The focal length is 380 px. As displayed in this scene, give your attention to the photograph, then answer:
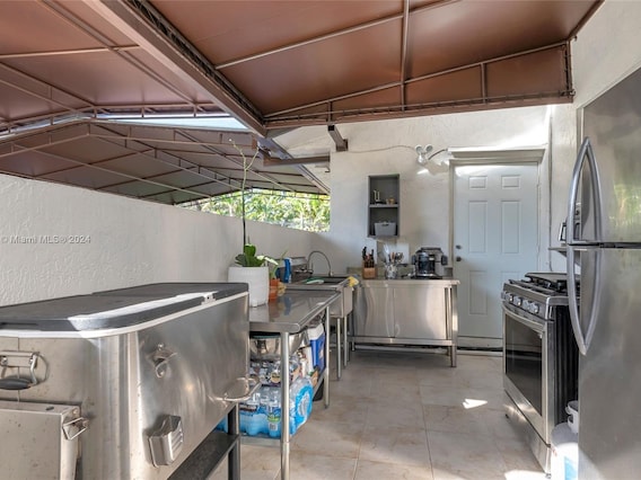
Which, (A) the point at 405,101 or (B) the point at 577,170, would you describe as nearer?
(B) the point at 577,170

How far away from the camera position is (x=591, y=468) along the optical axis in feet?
5.01

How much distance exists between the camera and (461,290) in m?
4.51

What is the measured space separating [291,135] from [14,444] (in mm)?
4401

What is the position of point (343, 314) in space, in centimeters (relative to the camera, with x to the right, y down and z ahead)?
(19, 63, 318)

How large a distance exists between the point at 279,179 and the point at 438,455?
5.61 metres

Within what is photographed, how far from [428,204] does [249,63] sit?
280 cm

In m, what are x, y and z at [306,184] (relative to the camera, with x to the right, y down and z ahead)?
(-0.28, -1.09, 7.30)

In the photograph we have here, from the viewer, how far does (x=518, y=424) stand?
93.9 inches

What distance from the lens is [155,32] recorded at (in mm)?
1966

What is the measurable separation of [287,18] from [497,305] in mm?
3774

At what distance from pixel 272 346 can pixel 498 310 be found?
137 inches

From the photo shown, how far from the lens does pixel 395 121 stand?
4686 mm

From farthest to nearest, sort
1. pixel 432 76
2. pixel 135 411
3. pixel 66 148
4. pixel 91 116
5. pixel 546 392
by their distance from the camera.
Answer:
pixel 66 148, pixel 91 116, pixel 432 76, pixel 546 392, pixel 135 411

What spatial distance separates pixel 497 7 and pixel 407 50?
603mm

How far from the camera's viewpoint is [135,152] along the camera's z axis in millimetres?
5788

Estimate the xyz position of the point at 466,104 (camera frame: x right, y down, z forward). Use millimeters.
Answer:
(1235, -1153, 3227)

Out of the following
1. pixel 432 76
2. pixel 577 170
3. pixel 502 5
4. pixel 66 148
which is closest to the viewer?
pixel 577 170

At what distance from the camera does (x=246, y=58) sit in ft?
8.17

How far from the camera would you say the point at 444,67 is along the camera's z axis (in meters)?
3.16

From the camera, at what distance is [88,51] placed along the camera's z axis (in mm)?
2630

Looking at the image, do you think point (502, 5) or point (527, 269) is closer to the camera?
point (502, 5)
